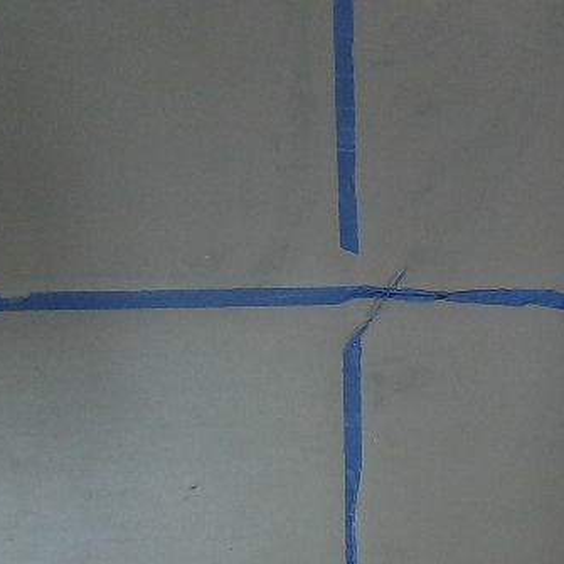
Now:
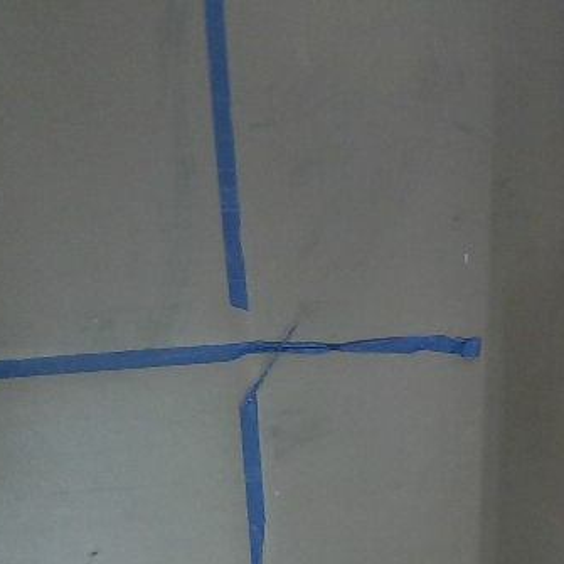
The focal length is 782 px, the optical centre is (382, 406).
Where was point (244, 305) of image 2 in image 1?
[354, 248]
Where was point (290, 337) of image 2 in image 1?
[398, 283]
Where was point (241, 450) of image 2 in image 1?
[342, 394]
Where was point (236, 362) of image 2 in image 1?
[343, 306]
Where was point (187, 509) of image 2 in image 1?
[286, 450]
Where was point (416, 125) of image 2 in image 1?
[542, 69]
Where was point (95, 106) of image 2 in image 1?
[220, 40]
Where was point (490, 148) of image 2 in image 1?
out of view
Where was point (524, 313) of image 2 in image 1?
out of view
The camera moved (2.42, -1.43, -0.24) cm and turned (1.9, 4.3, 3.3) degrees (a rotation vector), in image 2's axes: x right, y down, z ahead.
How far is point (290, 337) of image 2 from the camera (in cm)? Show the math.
In image 1: (398, 283)
Lens distortion: small
Without the rotation = (398, 283) rotated by (-1.9, -4.3, -3.3) degrees = (333, 310)
Shift in x = 333 - 290 = 43 px
Pixels from centre = 333 - 382 = -49 px
Depth = (focal length * move right - pixels from centre * move ahead) / shift = (782 * 2.42 - (-49) * (-0.24)) / 43 = (1892.44 - 11.76) / 43 = 1880.68 / 43 = 43.7 cm
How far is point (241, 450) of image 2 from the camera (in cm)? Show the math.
In image 1: (342, 394)
Lens distortion: small
Without the rotation = (342, 394) rotated by (-1.9, -4.3, -3.3) degrees = (283, 424)
Shift in x = 283 - 241 = 42 px
Pixels from centre = 283 - 382 = -99 px
Depth = (focal length * move right - pixels from centre * move ahead) / shift = (782 * 2.42 - (-99) * (-0.24)) / 42 = (1892.44 - 23.76) / 42 = 1868.68 / 42 = 44.5 cm
